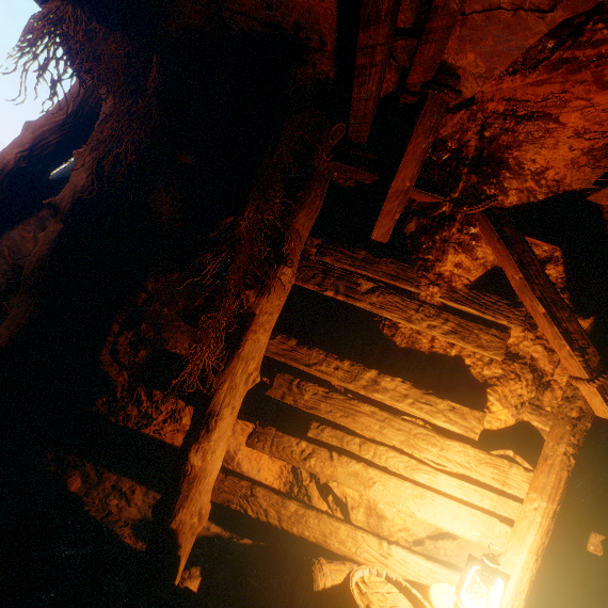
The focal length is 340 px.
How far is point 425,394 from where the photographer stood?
2.92m

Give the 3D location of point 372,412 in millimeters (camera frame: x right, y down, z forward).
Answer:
(600, 944, 2951)

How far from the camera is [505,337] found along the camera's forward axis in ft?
9.58

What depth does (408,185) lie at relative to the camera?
2672mm

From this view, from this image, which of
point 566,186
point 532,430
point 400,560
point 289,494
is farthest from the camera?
point 289,494

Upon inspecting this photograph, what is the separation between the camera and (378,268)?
9.99 feet

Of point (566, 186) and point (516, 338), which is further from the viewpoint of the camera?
point (516, 338)

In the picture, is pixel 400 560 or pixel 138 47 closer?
pixel 138 47

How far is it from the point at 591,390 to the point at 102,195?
4330 mm

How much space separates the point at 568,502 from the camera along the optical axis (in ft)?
9.13

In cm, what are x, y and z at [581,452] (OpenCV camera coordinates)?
(236, 127, 288)

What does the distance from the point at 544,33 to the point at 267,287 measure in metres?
2.11

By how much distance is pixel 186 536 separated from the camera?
2706 mm

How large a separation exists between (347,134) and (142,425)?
133 inches

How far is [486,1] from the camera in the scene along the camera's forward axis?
178 cm

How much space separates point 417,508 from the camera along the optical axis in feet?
9.37

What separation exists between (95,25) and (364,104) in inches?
83.9

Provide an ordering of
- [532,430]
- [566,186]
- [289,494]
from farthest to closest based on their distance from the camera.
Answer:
1. [289,494]
2. [532,430]
3. [566,186]

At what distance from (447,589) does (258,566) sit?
1.82m

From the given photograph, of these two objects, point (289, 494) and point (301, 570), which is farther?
point (289, 494)

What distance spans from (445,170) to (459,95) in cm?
59

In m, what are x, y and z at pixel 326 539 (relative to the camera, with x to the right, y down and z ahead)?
(0.20, 2.00, 2.87)

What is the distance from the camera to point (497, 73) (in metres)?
2.07
